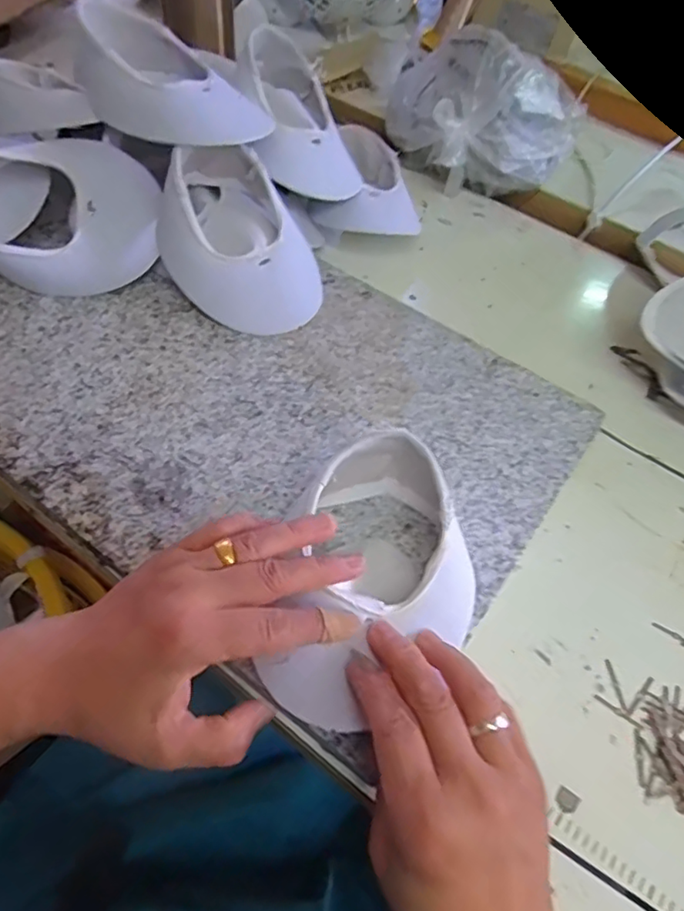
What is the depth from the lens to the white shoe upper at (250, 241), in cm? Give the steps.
Edge pixels: (174, 149), (282, 334)
Physical size across the line of sight ~ 16.7 cm
Size in the image = sqrt((282 - 174)**2 + (334 - 149)**2) = 214 px
Focal length ~ 570 px
Depth = focal length * physical size / size in the image = 570 * 16.7 / 214 = 44.5 cm
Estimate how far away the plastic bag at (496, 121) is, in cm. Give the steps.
Edge pixels: (408, 59), (549, 176)
Physical size across the line of sight ~ 18.2 cm
Size in the image = sqrt((549 - 408)**2 + (176 - 59)**2) = 183 px
Depth = focal length * physical size / size in the image = 570 * 18.2 / 183 = 56.7 cm
